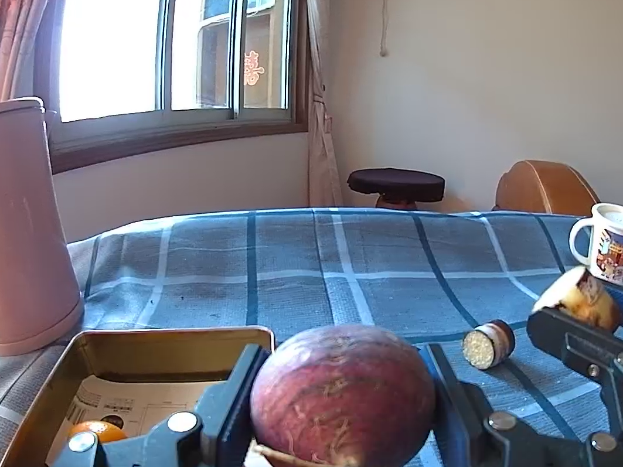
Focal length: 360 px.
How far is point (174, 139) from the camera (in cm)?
126.0
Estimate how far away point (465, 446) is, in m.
0.070
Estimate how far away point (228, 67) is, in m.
1.605
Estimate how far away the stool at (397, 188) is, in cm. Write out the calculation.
Actual size ≈ 57.5 cm
Opposite edges: (347, 184), (443, 192)
Apparent size = √((443 − 347)² + (192 − 184)²) = 96 px
Distance = focal length × actual size ÷ apparent size = 360 × 57.5 ÷ 96 = 215.6 cm
